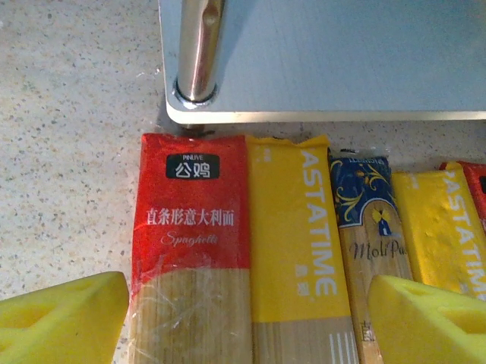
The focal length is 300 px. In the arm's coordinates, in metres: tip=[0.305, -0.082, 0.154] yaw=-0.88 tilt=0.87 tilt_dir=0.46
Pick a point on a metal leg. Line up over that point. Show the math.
Metal leg: pixel (201, 14)
Where the gripper would land: (203, 291)
Gap right in the image ≈ -0.020 m
Gap up in the image ≈ 0.127 m
Image right, in the arm's axes = (cos(yaw), sin(yaw)) = (cos(-0.88), sin(-0.88)) = (0.637, -0.771)
Image up, in the arm's axes = (-sin(yaw), cos(yaw)) = (0.771, 0.637)
Move = gap right · image right + gap up · image up = -0.020 · (0.637, -0.771) + 0.127 · (0.771, 0.637) = (0.085, 0.096) m
Goal = tip + move = (0.305, -0.082) + (0.085, 0.096) = (0.390, 0.014) m
Distance to move = √(0.085² + 0.096²) = 0.128 m
Lined up before the move (within 0.02 m)? 0.128 ≥ 0.02, so no
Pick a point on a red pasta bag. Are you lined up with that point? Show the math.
Red pasta bag: pixel (191, 316)
Where the gripper would land: (203, 291)
Gap right in the image ≈ -0.006 m
Gap up in the image ≈ -0.016 m
Image right, in the arm's axes = (cos(yaw), sin(yaw)) = (cos(-0.88), sin(-0.88)) = (0.637, -0.771)
Image up, in the arm's axes = (-sin(yaw), cos(yaw)) = (0.771, 0.637)
Move = gap right · image right + gap up · image up = -0.006 · (0.637, -0.771) + (-0.016) · (0.771, 0.637) = (-0.016, -0.006) m
Goal = tip + move = (0.305, -0.082) + (-0.016, -0.006) = (0.289, -0.088) m
Distance to move = √((-0.016)² + (-0.006)²) = 0.017 m
Lined up (within 0.02 m)? 0.017 < 0.02, so yes
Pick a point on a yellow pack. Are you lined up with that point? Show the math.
Yellow pack: pixel (443, 230)
Where the gripper would land: (203, 291)
Gap right in the image ≈ 0.207 m
Gap up in the image ≈ 0.052 m
Image right, in the arm's axes = (cos(yaw), sin(yaw)) = (cos(-0.88), sin(-0.88)) = (0.637, -0.771)
Image up, in the arm's axes = (-sin(yaw), cos(yaw)) = (0.771, 0.637)
Move = gap right · image right + gap up · image up = 0.207 · (0.637, -0.771) + 0.052 · (0.771, 0.637) = (0.172, -0.126) m
Goal = tip + move = (0.305, -0.082) + (0.172, -0.126) = (0.477, -0.208) m
Distance to move = √(0.172² + (-0.126)²) = 0.213 m
Lined up (within 0.02 m)? 0.213 ≥ 0.02, so no
